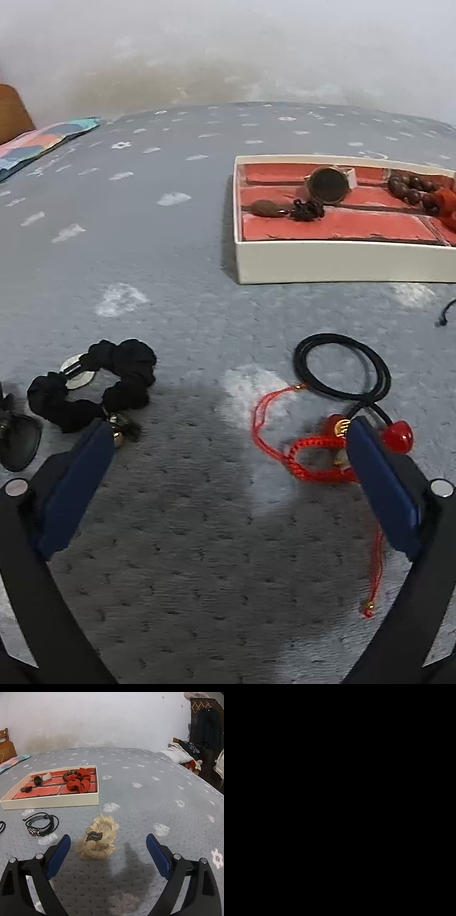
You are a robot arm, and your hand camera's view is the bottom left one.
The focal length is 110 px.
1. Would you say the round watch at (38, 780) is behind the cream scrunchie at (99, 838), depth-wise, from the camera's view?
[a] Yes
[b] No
a
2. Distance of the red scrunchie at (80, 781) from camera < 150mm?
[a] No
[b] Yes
a
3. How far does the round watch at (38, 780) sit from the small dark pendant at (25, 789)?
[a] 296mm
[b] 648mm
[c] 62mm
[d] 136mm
c
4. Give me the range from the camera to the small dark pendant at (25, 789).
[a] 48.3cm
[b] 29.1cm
b
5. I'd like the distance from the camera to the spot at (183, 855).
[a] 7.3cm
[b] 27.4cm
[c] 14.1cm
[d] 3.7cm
c
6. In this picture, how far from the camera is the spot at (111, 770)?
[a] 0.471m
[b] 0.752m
a
